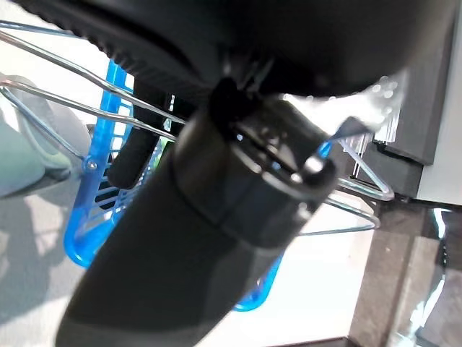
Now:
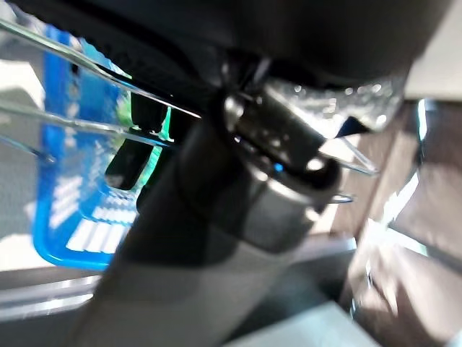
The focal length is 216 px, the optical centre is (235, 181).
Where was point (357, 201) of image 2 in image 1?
[379, 305]
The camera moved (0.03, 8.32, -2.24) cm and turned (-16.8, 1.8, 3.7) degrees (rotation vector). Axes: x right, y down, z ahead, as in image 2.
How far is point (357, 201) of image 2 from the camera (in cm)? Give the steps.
In image 1: (379, 305)
Lens distortion: small
Corrected for the turn = (379, 305) rotated by (16.8, -1.8, -3.7) degrees = (360, 222)
Parallax in y = 222 - 201 = 21 px
Pixels from centre = 222 - 181 = 41 px
Depth = (focal length · move down - pixels from centre · move ahead) / parallax = (216 · 8.32 - 41 · (-2.24)) / 21 = (1797.12 - (-91.84)) / 21 = 1888.96 / 21 = 90.0 cm
